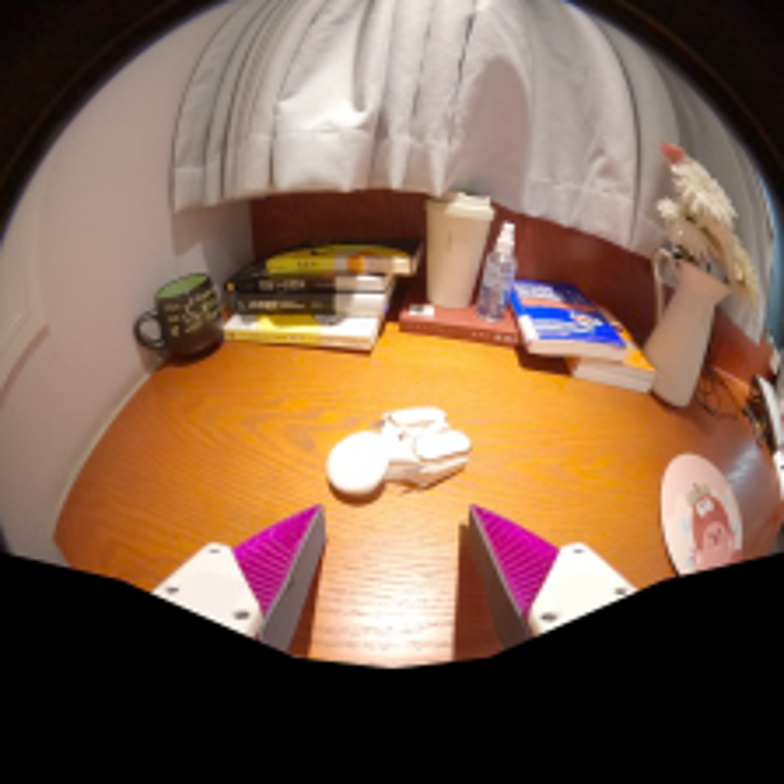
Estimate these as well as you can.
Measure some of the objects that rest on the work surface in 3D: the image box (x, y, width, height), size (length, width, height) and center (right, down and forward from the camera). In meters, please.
- white plastic device: [326, 406, 146, 91]; [0.103, 0.057, 0.032]; [0.003, 0.051, 0.227] m

